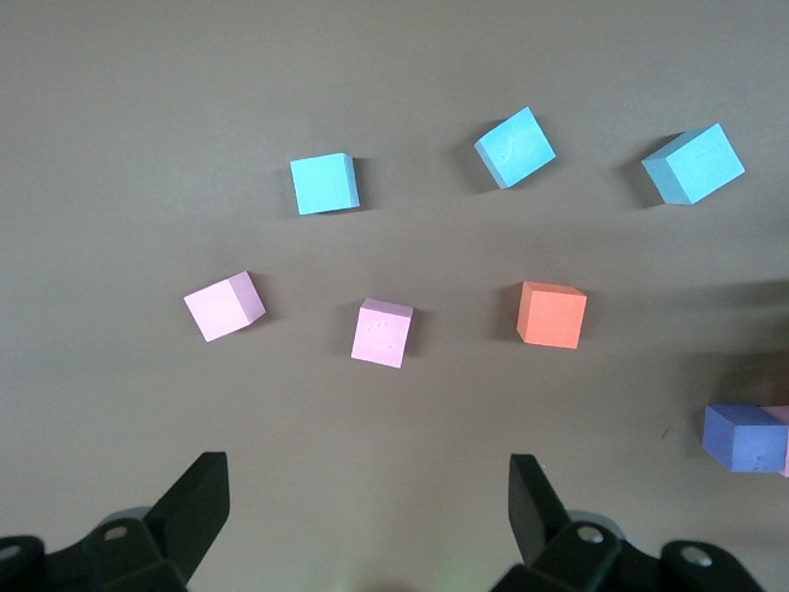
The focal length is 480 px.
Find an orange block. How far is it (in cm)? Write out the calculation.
Position in the image: (551, 308)
Edge pixels: (520, 311), (582, 319)
Size in pixels = √((582 − 520)² + (319 − 311)²) = 63 px
Actual size ≈ 6.9 cm
Depth = focal length × actual size ÷ size in pixels = 480 × 6.9 ÷ 63 = 52.6 cm
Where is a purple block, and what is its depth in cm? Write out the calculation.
Position in the image: (744, 437)
Edge pixels: (745, 405), (745, 471)
Size in pixels = 471 − 405 = 66 px
Actual size ≈ 8.1 cm
Depth = focal length × actual size ÷ size in pixels = 480 × 8.1 ÷ 66 = 58.9 cm
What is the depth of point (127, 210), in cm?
60.6
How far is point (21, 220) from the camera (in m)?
0.617
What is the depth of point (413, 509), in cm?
67.2
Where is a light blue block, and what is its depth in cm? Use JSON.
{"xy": [697, 163], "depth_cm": 49.1}
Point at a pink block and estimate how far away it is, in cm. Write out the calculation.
Position in the image: (226, 307)
Edge pixels: (196, 321), (256, 292)
Size in pixels = √((256 − 196)² + (321 − 292)²) = 67 px
Actual size ≈ 7.9 cm
Depth = focal length × actual size ÷ size in pixels = 480 × 7.9 ÷ 67 = 56.6 cm
